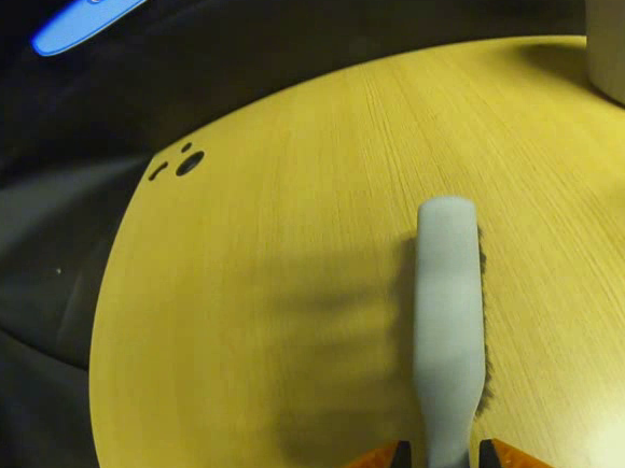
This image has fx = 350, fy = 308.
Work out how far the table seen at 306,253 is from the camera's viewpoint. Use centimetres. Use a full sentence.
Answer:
Relative to the camera, the table seen at 306,253 sits at a depth of 26.7cm.
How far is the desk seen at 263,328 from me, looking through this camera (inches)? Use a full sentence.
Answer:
The desk seen at 263,328 has a depth from the camera of 9.5in.
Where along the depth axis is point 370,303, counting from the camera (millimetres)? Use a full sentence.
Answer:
Point 370,303 is at a depth of 215mm.
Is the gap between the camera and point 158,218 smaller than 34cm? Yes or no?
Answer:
No.
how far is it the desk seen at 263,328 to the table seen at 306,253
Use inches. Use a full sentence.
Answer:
The distance separating the desk seen at 263,328 and the table seen at 306,253 is roughly 2.8in.
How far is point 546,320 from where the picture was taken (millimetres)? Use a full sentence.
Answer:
The camera sees point 546,320 at a depth of 156mm.
